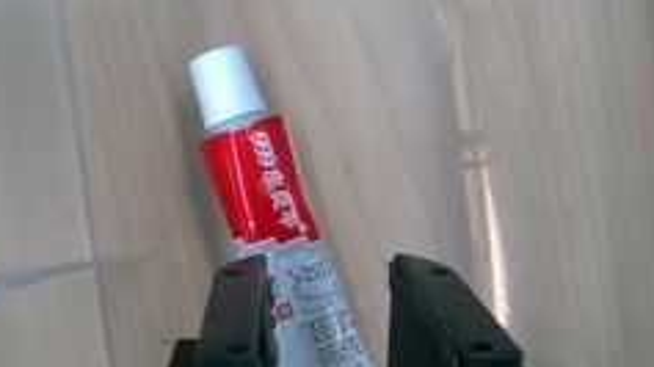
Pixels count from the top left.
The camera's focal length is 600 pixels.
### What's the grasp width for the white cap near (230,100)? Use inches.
Just about 0.5 inches.

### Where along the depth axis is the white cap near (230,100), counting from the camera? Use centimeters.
About 13.8 centimeters from the camera.

